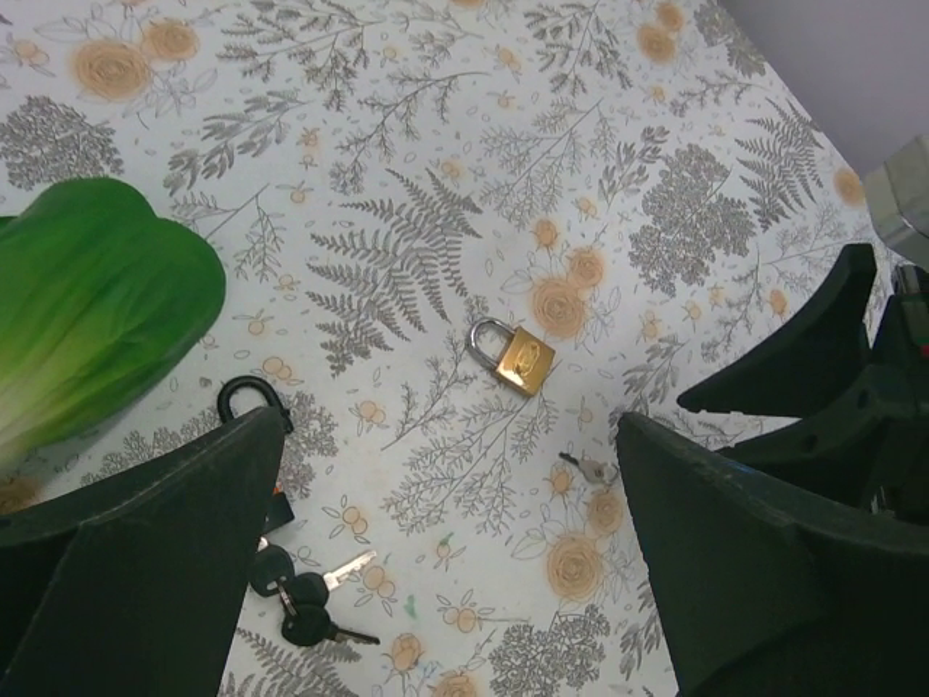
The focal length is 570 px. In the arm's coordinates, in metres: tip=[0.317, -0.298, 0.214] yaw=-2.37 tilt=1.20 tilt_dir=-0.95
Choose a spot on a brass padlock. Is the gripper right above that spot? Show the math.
Brass padlock: at (524, 363)
Going straight down, the gripper lands at: (330, 478)
Gap right in the image ≈ 0.116 m
Gap up in the image ≈ 0.075 m
Image right, in the arm's axes = (cos(yaw), sin(yaw)) = (cos(-2.37), sin(-2.37)) = (-0.717, -0.697)
Image up, in the arm's axes = (-sin(yaw), cos(yaw)) = (0.697, -0.717)
Move = gap right × image right + gap up × image up = 0.116 × (-0.717, -0.697) + 0.075 × (0.697, -0.717) = (-0.031, -0.135) m
New position = tip + move = (0.317, -0.298) + (-0.031, -0.135) = (0.286, -0.433) m
Length of the move = √((-0.031)² + (-0.135)²) = 0.139 m
Lined up (within 0.02 m)? 0.139 ≥ 0.02, so no
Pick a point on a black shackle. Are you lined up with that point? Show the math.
Black shackle: at (247, 395)
Going straight down, the gripper lands at: (330, 478)
Gap right in the image ≈ -0.049 m
Gap up in the image ≈ 0.044 m
Image right, in the arm's axes = (cos(yaw), sin(yaw)) = (cos(-2.37), sin(-2.37)) = (-0.717, -0.697)
Image up, in the arm's axes = (-sin(yaw), cos(yaw)) = (0.697, -0.717)
Move = gap right × image right + gap up × image up = -0.049 × (-0.717, -0.697) + 0.044 × (0.697, -0.717) = (0.066, 0.003) m
New position = tip + move = (0.317, -0.298) + (0.066, 0.003) = (0.383, -0.295) m
Length of the move = √(0.066² + 0.003²) = 0.066 m
Lined up (within 0.02 m)? 0.066 ≥ 0.02, so no
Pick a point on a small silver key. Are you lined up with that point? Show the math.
Small silver key: at (590, 468)
Going straight down, the gripper lands at: (330, 478)
Gap right in the image ≈ 0.169 m
Gap up in the image ≈ 0.012 m
Image right, in the arm's axes = (cos(yaw), sin(yaw)) = (cos(-2.37), sin(-2.37)) = (-0.717, -0.697)
Image up, in the arm's axes = (-sin(yaw), cos(yaw)) = (0.697, -0.717)
Move = gap right × image right + gap up × image up = 0.169 × (-0.717, -0.697) + 0.012 × (0.697, -0.717) = (-0.113, -0.126) m
New position = tip + move = (0.317, -0.298) + (-0.113, -0.126) = (0.204, -0.424) m
Length of the move = √((-0.113)² + (-0.126)²) = 0.169 m
Lined up (within 0.02 m)? 0.169 ≥ 0.02, so no
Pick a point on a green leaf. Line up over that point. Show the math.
Green leaf: at (87, 318)
Going straight down, the gripper lands at: (330, 478)
Gap right in the image ≈ -0.117 m
Gap up in the image ≈ 0.057 m
Image right, in the arm's axes = (cos(yaw), sin(yaw)) = (cos(-2.37), sin(-2.37)) = (-0.717, -0.697)
Image up, in the arm's axes = (-sin(yaw), cos(yaw)) = (0.697, -0.717)
Move = gap right × image right + gap up × image up = -0.117 × (-0.717, -0.697) + 0.057 × (0.697, -0.717) = (0.124, 0.041) m
New position = tip + move = (0.317, -0.298) + (0.124, 0.041) = (0.441, -0.257) m
Length of the move = √(0.124² + 0.041²) = 0.131 m
Lined up before the move (within 0.02 m)? 0.131 ≥ 0.02, so no
